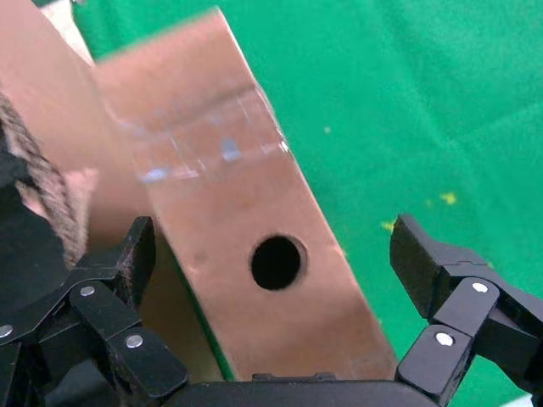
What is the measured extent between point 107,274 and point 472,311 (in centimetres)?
10.5

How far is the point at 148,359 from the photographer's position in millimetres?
80

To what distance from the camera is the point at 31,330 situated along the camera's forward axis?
0.089 meters

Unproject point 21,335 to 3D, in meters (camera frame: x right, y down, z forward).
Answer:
(-0.062, 0.033, 0.087)

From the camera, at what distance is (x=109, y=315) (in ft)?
0.306

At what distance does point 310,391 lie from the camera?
0.233ft

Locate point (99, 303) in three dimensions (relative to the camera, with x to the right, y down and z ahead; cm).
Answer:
(-4.7, 2.7, 9.8)

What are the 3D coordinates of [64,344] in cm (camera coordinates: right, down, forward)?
(-5.6, 3.8, 9.6)

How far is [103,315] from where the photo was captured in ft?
0.306

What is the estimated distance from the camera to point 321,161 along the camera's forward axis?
28.2cm

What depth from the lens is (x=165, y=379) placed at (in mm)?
75

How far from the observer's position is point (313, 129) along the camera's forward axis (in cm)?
28.1

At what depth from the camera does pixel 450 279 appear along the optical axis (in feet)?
0.382

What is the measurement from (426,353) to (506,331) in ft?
0.113
